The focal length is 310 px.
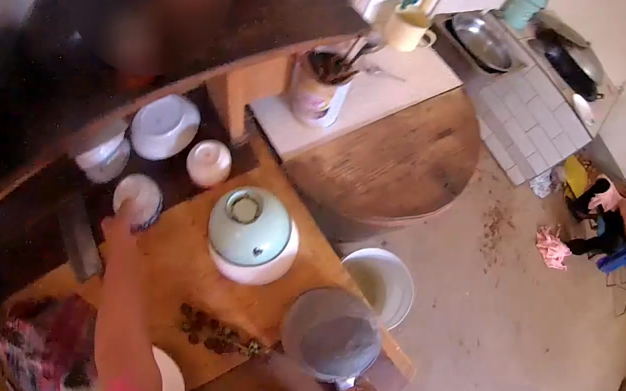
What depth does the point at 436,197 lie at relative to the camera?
769mm

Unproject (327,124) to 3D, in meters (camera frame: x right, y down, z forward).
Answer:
(0.034, -0.173, 0.739)

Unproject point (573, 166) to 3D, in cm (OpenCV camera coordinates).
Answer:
(201.4, -18.0, 176.5)

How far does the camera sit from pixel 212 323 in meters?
0.547

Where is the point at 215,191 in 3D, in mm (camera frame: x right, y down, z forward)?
(-217, -5, 660)

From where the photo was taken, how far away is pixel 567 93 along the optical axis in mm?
1038

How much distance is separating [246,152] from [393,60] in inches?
21.73

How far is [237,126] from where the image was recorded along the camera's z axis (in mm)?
655

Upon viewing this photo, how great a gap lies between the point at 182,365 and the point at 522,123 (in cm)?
172.7

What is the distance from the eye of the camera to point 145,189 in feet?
1.893

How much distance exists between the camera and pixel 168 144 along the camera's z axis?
25.64 inches

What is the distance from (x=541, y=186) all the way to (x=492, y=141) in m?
0.493

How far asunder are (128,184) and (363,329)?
0.536 m

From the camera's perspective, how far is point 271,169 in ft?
2.309

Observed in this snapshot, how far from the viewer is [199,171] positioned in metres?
0.641

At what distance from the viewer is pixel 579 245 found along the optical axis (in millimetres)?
1450

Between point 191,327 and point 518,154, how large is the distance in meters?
1.741

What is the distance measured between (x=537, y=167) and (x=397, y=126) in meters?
1.158
